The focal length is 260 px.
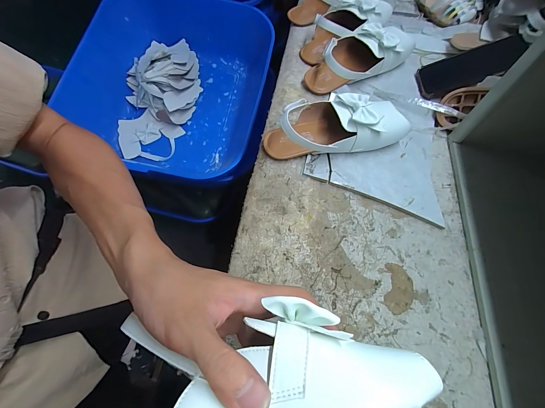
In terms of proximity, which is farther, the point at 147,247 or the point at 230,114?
the point at 230,114

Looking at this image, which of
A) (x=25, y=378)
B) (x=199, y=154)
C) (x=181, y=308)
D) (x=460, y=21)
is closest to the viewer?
(x=181, y=308)

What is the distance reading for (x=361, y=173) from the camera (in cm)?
39.1

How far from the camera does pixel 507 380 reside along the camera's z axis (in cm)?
27.4

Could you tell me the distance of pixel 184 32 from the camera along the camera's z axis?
871mm

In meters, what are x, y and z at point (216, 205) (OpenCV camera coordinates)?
(-0.196, 0.005, 0.917)

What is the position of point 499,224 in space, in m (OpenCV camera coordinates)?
(0.310, 0.028, 0.358)

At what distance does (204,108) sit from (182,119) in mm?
88

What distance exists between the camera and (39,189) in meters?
0.41

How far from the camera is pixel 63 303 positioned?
1.189 feet

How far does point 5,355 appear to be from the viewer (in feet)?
0.90

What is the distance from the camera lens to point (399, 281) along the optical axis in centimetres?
32.8

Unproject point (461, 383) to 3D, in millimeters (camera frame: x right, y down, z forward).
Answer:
(202, 192, 280)

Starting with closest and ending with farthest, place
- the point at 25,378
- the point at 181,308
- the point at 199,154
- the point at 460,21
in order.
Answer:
the point at 181,308, the point at 25,378, the point at 460,21, the point at 199,154

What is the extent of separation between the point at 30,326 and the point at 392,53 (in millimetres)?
653

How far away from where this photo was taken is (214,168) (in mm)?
818

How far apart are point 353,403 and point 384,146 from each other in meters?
0.34

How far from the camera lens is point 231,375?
0.460ft

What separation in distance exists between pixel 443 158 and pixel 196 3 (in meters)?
0.85

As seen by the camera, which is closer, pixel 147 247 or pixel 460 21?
pixel 147 247

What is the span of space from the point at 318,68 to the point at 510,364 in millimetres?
490

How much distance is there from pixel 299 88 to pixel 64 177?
0.37m

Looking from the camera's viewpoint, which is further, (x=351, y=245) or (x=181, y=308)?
(x=351, y=245)
